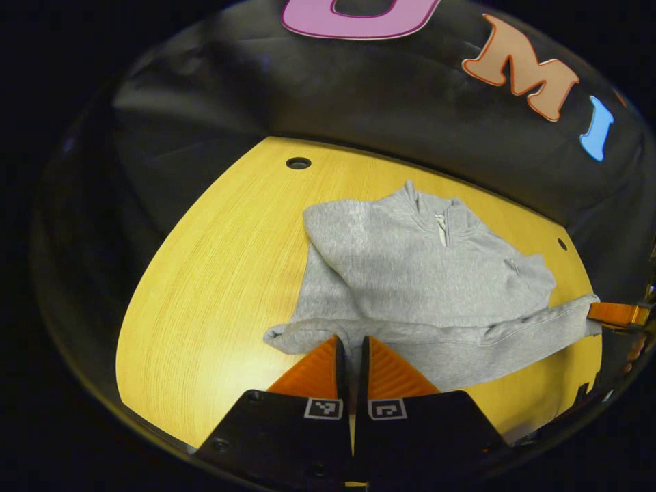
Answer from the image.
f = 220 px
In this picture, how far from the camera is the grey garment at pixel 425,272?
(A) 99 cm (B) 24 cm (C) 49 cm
B
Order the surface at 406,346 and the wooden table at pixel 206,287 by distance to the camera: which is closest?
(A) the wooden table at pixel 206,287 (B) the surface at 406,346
B
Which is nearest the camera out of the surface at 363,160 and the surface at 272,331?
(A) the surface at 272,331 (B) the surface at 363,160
A
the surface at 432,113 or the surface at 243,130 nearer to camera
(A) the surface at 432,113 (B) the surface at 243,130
A
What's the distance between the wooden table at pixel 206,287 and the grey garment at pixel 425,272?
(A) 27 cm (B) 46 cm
A
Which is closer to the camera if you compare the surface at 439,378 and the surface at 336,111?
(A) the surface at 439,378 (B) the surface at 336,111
A
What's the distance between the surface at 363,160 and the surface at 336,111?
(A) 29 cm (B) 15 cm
B
